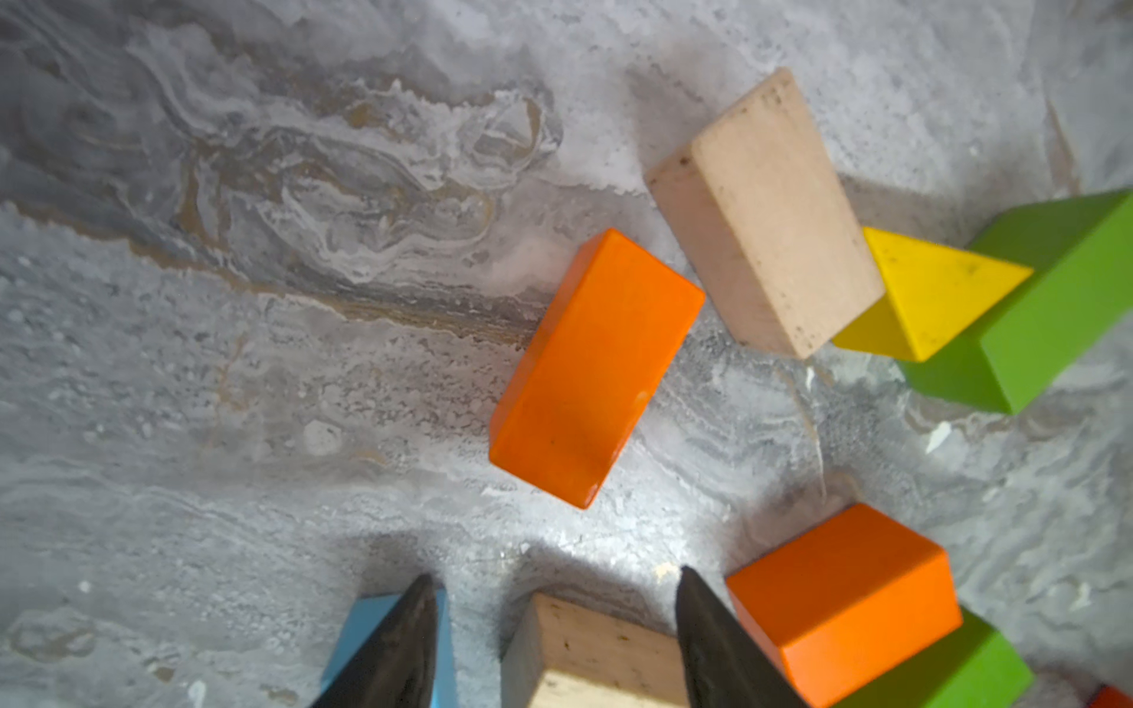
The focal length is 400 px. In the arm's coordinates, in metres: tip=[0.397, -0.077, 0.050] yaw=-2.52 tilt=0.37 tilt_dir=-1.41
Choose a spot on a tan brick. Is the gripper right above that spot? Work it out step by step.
Tan brick: at (588, 656)
Where the gripper would land: (539, 515)
Offset right in the image ~ 0.011 m
Offset up in the image ~ -0.033 m
Image right, in the arm's axes = (cos(yaw), sin(yaw)) = (cos(-2.52), sin(-2.52)) = (-0.813, -0.582)
Image up, in the arm's axes = (-sin(yaw), cos(yaw)) = (0.582, -0.813)
Move = offset right * image right + offset up * image up = 0.011 * (-0.813, -0.582) + (-0.033) * (0.582, -0.813) = (-0.028, 0.020) m
Target = tip + move = (0.397, -0.077) + (-0.028, 0.020) = (0.369, -0.057) m
Distance to move = sqrt((-0.028)**2 + 0.020**2) = 0.034 m
Lined up (within 0.02 m)? 0.034 >= 0.02, so no
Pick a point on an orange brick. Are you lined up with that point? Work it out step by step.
Orange brick: at (594, 367)
Where the gripper would land: (539, 515)
Offset right in the image ~ 0.009 m
Offset up in the image ~ 0.049 m
Image right, in the arm's axes = (cos(yaw), sin(yaw)) = (cos(-2.52), sin(-2.52)) = (-0.813, -0.582)
Image up, in the arm's axes = (-sin(yaw), cos(yaw)) = (0.582, -0.813)
Move = offset right * image right + offset up * image up = 0.009 * (-0.813, -0.582) + 0.049 * (0.582, -0.813) = (0.021, -0.045) m
Target = tip + move = (0.397, -0.077) + (0.021, -0.045) = (0.418, -0.122) m
Distance to move = sqrt(0.021**2 + (-0.045)**2) = 0.050 m
Lined up (within 0.02 m)? 0.050 >= 0.02, so no
